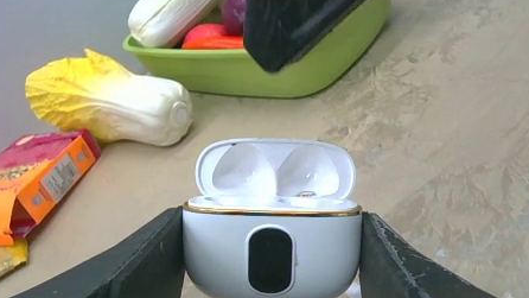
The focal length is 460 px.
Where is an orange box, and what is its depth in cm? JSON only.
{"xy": [4, 200], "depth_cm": 46.2}
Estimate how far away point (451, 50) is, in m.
0.535
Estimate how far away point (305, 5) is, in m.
0.117
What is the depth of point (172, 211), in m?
0.139
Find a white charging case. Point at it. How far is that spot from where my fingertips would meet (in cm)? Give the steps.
Where the fingertips would meet: at (272, 227), depth ≈ 14.8 cm
White charging case: at (273, 223), depth ≈ 12.9 cm
Ahead = object depth − fingertip depth = 12.9 − 14.8 = -1.9 cm
Right of the fingertips ≈ 0.1 cm
Down from the fingertips ≈ -0.4 cm
Straight-line distance = √(ahead² + right² + down²) = √((-1.9)² + 0.1² + (-0.4)²) = 1.9 cm
